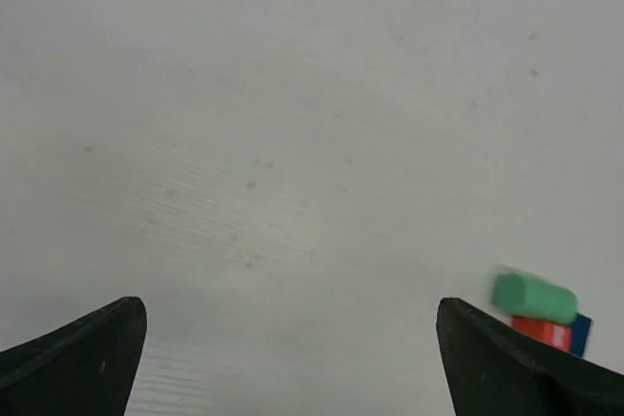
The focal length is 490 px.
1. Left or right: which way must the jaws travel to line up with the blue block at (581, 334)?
right
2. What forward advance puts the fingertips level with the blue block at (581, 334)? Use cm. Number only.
12.9
